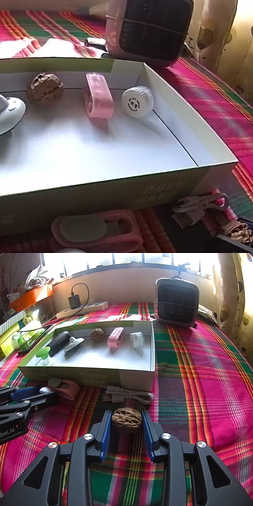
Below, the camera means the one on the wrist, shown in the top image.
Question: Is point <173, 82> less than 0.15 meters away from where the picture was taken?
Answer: Nope.

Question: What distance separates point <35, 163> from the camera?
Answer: 0.159 meters.

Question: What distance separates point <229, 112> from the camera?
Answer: 0.354 meters.

